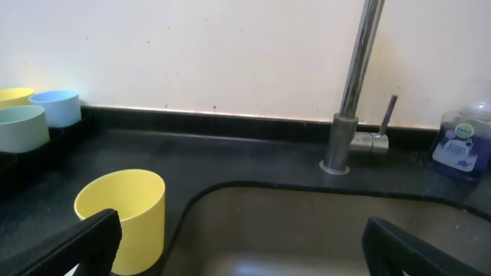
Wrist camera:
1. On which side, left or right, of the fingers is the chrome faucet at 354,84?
right
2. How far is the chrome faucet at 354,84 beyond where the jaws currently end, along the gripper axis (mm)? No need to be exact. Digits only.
280
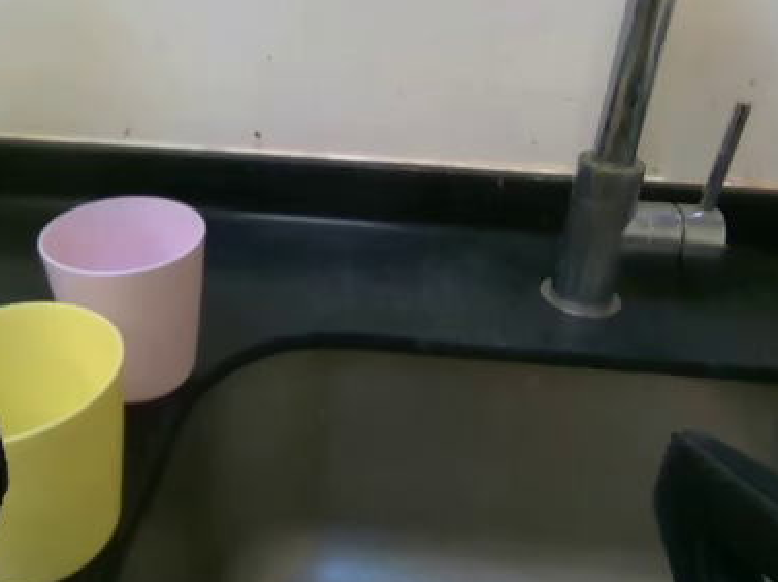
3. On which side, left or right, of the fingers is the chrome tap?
right
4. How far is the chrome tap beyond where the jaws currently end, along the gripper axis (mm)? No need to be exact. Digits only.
280
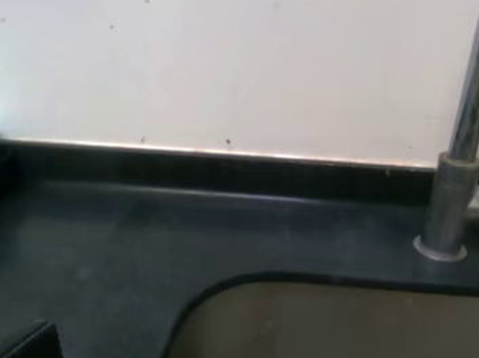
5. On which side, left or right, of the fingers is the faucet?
right
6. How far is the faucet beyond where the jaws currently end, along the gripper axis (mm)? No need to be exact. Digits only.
280
